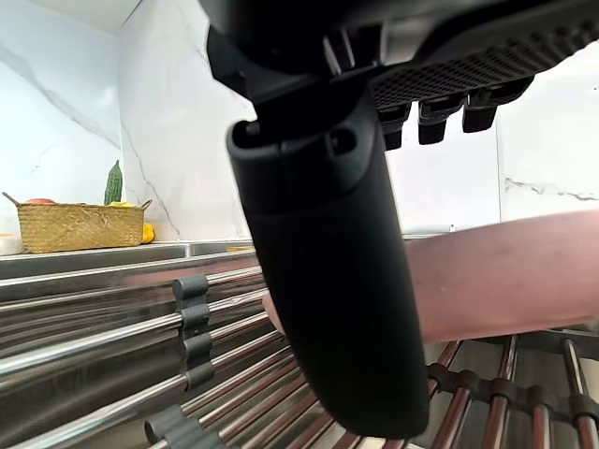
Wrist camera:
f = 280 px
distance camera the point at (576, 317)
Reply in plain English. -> From the viewpoint of this photo, the point at (576, 317) is 3.5 in away.
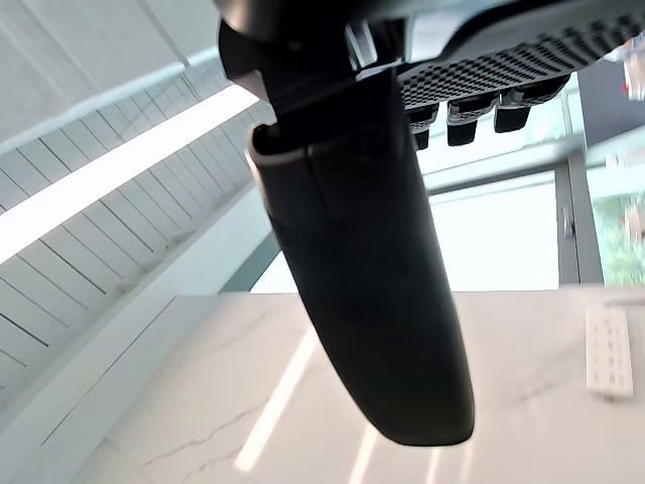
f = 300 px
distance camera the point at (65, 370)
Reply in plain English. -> From the viewpoint of this photo, the point at (65, 370) is 40.1 in away.
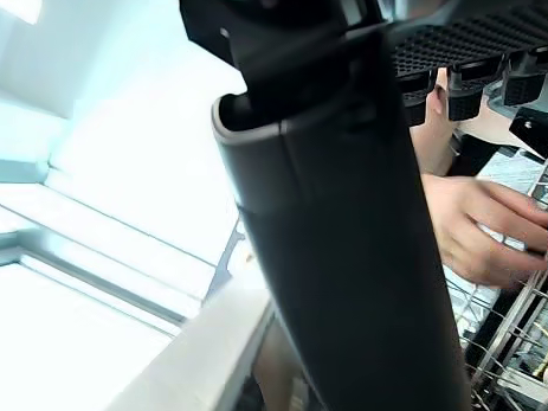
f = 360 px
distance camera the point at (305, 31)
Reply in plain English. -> From the viewpoint of this photo, the point at (305, 31) is 1.9 in away.
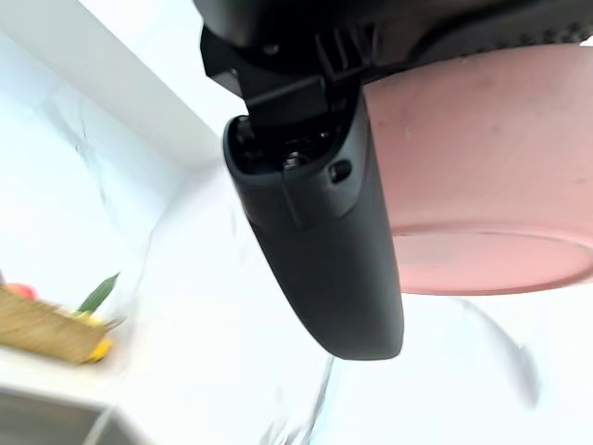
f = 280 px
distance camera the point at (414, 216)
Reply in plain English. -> From the viewpoint of this photo, the point at (414, 216) is 3.1 in away.
